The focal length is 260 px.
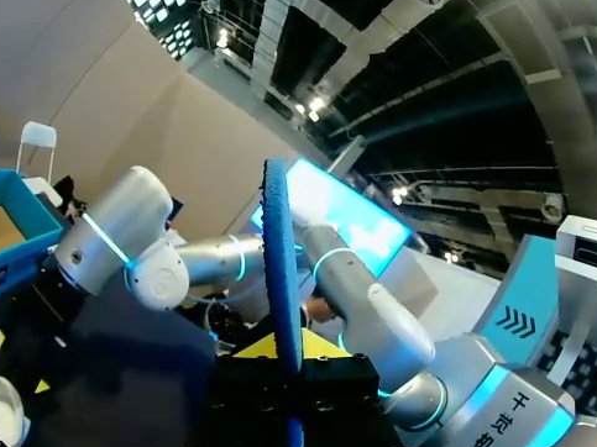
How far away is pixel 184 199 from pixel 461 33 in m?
4.849

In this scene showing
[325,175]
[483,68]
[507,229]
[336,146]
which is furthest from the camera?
[336,146]

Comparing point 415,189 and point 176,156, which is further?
point 415,189

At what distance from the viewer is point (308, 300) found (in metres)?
1.463

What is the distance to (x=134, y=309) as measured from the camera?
28.44 inches

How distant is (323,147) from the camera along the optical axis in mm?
9325

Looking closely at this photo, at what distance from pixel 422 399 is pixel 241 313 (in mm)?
1822

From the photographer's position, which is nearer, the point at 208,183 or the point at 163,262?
the point at 163,262

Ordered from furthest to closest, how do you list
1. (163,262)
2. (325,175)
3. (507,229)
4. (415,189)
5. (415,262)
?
(415,189) → (507,229) → (415,262) → (325,175) → (163,262)

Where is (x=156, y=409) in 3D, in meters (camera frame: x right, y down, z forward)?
(-0.341, 0.445, 0.440)

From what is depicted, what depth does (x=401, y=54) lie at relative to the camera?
4239 millimetres

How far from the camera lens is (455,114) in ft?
14.776

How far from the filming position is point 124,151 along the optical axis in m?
2.090

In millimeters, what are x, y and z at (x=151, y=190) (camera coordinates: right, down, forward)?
(-198, -45, 312)

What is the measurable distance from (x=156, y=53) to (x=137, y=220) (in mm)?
2457

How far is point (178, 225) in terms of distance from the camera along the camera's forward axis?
7.194 feet

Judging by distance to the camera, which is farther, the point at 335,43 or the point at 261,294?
the point at 335,43

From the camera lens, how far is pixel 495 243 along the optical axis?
6434mm

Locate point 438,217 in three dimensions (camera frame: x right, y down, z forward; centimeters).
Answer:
(494.2, -21.8, 833.7)

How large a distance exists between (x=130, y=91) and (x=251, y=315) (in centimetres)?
231.4

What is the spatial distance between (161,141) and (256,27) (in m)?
6.094

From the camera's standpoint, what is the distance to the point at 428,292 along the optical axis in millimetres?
2653

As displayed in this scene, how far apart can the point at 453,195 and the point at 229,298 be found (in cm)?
745.0
